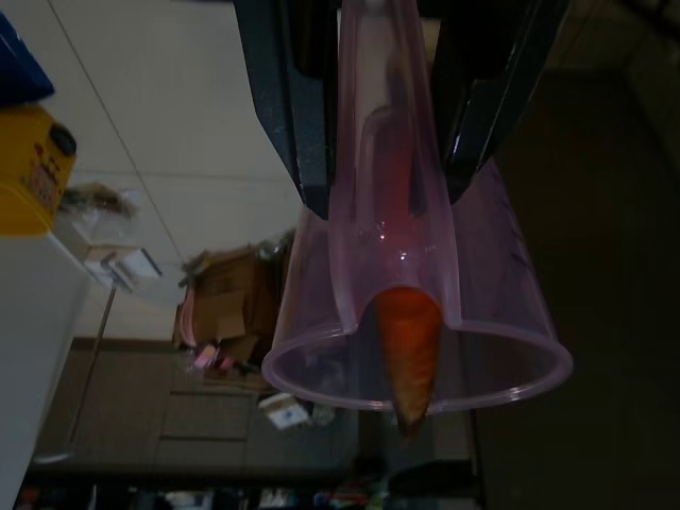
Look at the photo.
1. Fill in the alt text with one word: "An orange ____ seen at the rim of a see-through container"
carrot
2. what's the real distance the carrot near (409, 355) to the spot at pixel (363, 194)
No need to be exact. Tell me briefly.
Looks like 43 millimetres.
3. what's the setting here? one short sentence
It's a dim, cluttered indoor room with a cardboard box in the background.
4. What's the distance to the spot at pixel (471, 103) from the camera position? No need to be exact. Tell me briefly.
Around 68 millimetres.
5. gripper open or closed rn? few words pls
Closed around a handle
